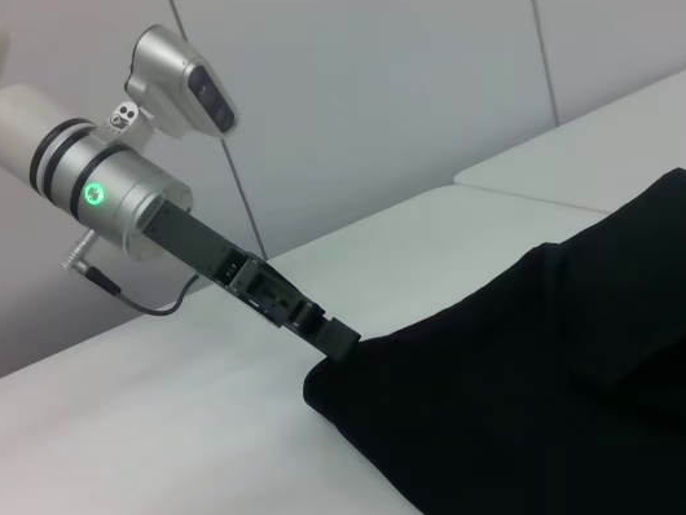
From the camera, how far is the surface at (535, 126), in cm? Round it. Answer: 96 centimetres
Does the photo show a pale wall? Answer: yes
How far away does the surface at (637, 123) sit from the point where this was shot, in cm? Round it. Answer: 87 centimetres
